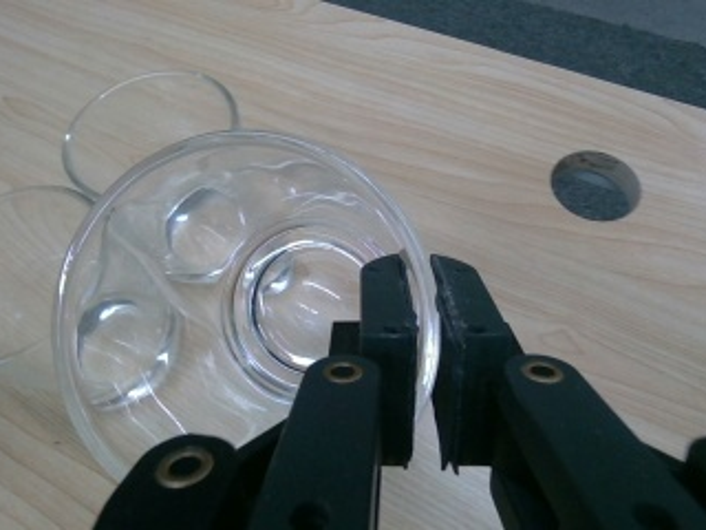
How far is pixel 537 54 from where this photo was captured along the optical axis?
3.782 ft

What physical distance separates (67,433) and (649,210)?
12.55 inches

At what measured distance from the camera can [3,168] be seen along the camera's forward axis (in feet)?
1.039

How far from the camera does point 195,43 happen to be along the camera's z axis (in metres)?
0.358

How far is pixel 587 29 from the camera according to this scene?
1.176m

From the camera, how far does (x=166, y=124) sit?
0.216 meters

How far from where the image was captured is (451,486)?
7.99 inches

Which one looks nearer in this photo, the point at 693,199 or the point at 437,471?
the point at 437,471

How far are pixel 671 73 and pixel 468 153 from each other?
1113mm

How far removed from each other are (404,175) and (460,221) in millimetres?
45

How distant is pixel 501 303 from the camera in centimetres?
23.9

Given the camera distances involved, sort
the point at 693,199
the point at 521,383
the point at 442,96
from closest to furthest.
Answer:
1. the point at 521,383
2. the point at 693,199
3. the point at 442,96

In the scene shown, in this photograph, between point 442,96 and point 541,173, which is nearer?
point 541,173

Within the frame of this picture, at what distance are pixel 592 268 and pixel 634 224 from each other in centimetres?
3.8

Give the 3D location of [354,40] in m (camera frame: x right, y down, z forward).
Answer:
(0.001, -0.160, 0.342)

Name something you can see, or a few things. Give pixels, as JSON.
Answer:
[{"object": "glass", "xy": [239, 299]}]

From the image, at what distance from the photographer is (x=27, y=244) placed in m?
0.205

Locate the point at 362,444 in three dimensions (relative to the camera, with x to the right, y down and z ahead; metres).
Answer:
(0.001, 0.022, 0.057)
